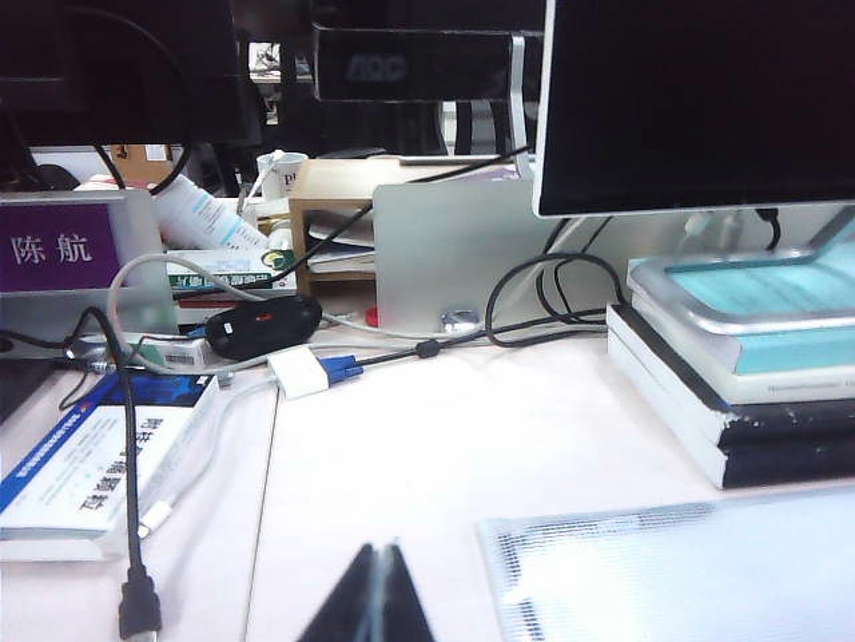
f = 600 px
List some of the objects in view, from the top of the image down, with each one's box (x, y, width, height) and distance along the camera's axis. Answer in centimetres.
1. black computer monitor: [534, 0, 321, 217]; 40.8 cm
2. black computer monitor: [0, 0, 259, 146]; 58.1 cm
3. white cup: [256, 152, 53, 49]; 93.5 cm
4. purple name plate: [0, 203, 119, 90]; 52.1 cm
5. black cable: [756, 207, 26, 44]; 56.5 cm
6. black cable: [484, 253, 143, 95]; 59.3 cm
7. white cable: [107, 254, 158, 119]; 49.0 cm
8. black thick book: [608, 306, 247, 182]; 42.9 cm
9. black cable: [79, 306, 83, 333]; 32.1 cm
10. white cable: [140, 377, 137, 161]; 39.7 cm

